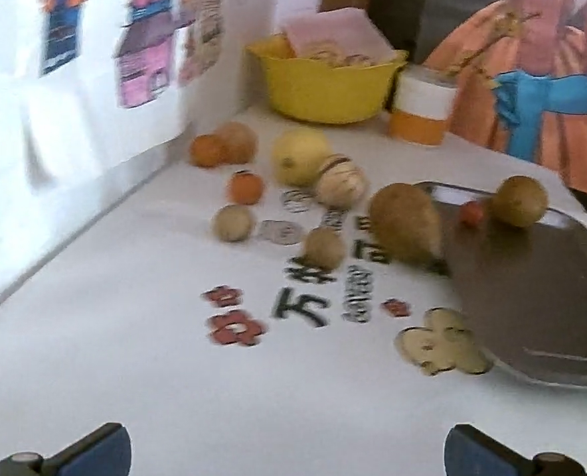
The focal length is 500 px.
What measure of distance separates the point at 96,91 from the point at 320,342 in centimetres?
22.1

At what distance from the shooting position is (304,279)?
32.1 cm

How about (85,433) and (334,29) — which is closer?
(85,433)

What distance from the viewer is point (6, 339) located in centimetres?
22.1

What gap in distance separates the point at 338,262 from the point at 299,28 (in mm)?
400

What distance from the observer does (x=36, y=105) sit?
252 millimetres

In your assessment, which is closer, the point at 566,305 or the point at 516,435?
the point at 516,435

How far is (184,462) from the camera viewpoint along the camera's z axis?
18.2cm

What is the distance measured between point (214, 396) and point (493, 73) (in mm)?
930

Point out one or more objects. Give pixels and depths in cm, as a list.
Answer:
- tan fruit (220, 144): 46.8 cm
- yellow fruit (299, 155): 43.4 cm

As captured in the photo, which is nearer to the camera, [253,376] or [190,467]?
[190,467]

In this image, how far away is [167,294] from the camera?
0.927 ft

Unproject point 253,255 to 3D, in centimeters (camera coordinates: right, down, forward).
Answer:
(-2.7, 1.2, 33.9)

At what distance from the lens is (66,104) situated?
27.6 cm

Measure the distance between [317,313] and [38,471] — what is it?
0.22 meters

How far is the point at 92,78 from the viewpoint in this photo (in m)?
0.30

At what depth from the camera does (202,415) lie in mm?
207

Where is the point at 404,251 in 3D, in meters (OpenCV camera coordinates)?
(0.080, 0.009, 0.349)
